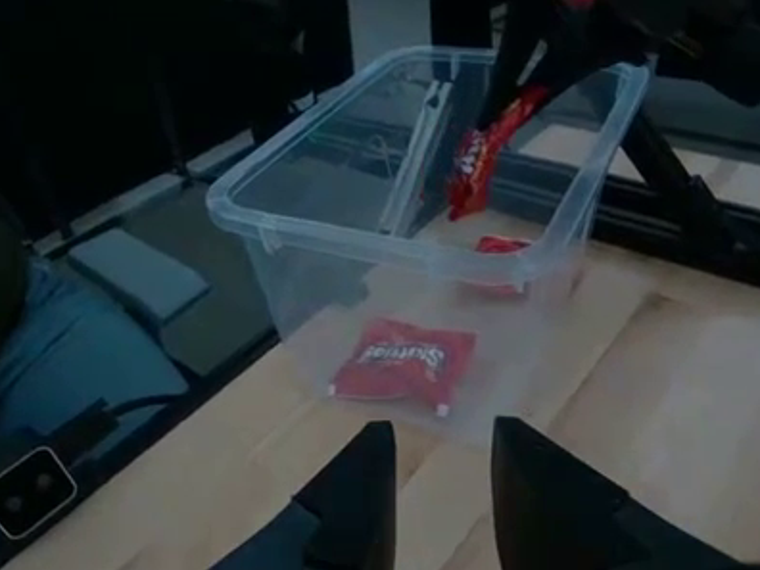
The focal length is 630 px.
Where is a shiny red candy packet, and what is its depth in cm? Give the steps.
Position in the image: (407, 363)
Opposite edges: (352, 356), (464, 375)
Size in the image = sqrt((464 - 352)^2 + (375 - 356)^2) = 114 px
True size: about 6.7 cm
Distance = focal length * true size / size in the image = 630 * 6.7 / 114 = 37.0 cm
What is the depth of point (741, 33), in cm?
27.3
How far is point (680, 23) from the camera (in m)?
0.278
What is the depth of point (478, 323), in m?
0.316
